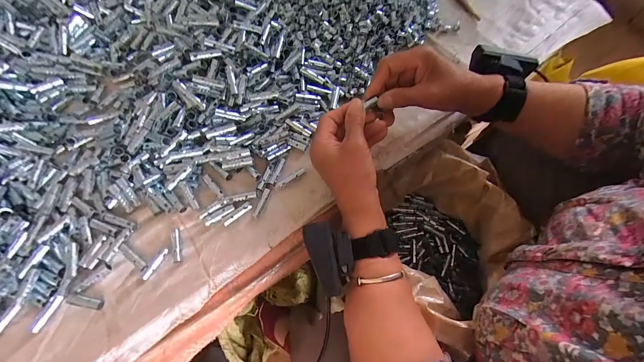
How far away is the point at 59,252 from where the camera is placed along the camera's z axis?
0.324 m

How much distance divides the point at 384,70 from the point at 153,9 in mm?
345

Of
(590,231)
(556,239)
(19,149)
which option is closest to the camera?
(590,231)

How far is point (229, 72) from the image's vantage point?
36.3cm

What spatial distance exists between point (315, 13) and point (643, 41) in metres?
1.248

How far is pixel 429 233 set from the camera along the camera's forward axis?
1.645 feet

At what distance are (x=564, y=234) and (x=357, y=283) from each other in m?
0.207

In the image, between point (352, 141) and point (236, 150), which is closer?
point (352, 141)

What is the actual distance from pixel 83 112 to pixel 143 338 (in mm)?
312

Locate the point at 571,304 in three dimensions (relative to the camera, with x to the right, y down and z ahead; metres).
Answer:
(0.185, 0.092, 0.207)

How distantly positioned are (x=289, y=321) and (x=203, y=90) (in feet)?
1.913

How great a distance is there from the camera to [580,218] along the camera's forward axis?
268 millimetres

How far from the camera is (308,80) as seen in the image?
0.412m

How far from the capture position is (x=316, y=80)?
16.29 inches

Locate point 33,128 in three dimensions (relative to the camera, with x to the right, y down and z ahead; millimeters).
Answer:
(-378, -69, 366)

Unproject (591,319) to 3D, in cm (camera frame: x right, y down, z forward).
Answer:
(18.3, 9.4, 19.0)

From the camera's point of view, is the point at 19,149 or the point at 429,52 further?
the point at 19,149

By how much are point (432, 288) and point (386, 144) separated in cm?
18.9

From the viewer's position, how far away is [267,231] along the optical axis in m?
0.336

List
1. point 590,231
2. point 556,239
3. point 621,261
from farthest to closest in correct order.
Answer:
1. point 556,239
2. point 590,231
3. point 621,261

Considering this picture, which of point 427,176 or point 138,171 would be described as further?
point 427,176

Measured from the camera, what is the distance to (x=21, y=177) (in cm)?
34.8

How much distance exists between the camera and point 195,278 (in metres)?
0.317
